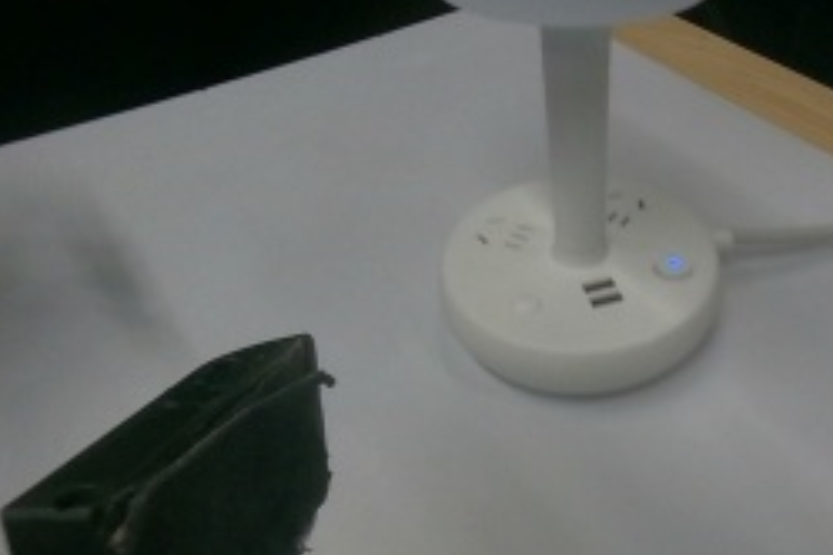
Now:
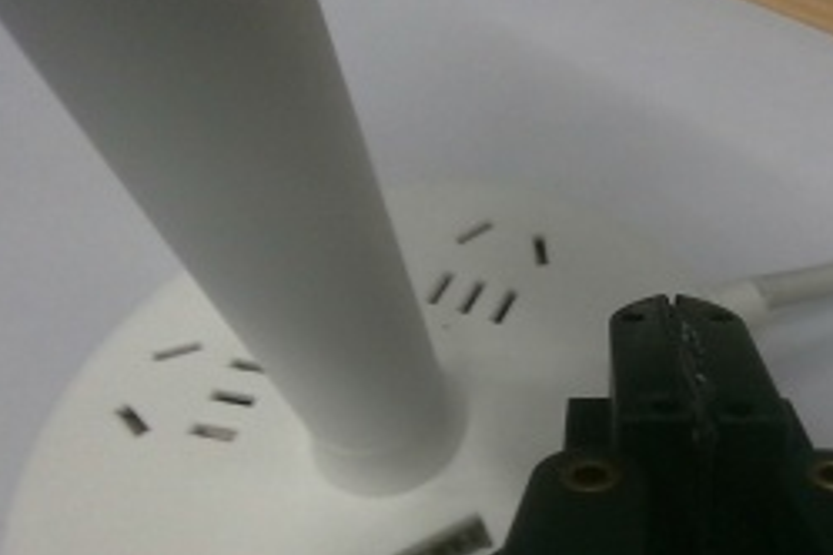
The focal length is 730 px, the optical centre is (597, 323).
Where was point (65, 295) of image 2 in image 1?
[412, 210]
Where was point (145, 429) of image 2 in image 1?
[486, 242]
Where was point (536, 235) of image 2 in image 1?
[640, 199]
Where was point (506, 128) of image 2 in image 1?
[624, 165]
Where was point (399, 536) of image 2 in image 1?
[583, 279]
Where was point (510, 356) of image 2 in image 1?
[626, 236]
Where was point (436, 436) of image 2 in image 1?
[600, 249]
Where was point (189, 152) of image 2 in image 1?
[574, 131]
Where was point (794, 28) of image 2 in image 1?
[784, 135]
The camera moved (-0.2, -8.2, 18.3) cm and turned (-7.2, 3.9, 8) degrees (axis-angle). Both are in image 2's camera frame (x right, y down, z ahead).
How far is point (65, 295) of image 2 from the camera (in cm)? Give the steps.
Match in image 1: (412, 210)
Lens distortion: small
Without the rotation = (412, 210) rotated by (7.2, -3.9, -8) degrees = (331, 143)
Shift in x = 331 - 65 = 266 px
Pixels from centre = 331 - 597 = -266 px
Depth = (focal length * move right - pixels from centre * move ahead) / shift = (730 * (-0.2) - (-266) * 18.3) / 266 = (-146 - (-4867.8)) / 266 = 4721.8 / 266 = 17.8 cm
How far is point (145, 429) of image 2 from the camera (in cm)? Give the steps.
Match in image 1: (486, 242)
Lens distortion: small
Without the rotation = (486, 242) rotated by (7.2, -3.9, -8) degrees = (415, 166)
Shift in x = 415 - 145 = 270 px
Pixels from centre = 415 - 597 = -182 px
Depth = (focal length * move right - pixels from centre * move ahead) / shift = (730 * (-0.2) - (-182) * 18.3) / 270 = (-146 - (-3330.6)) / 270 = 3184.6 / 270 = 11.8 cm
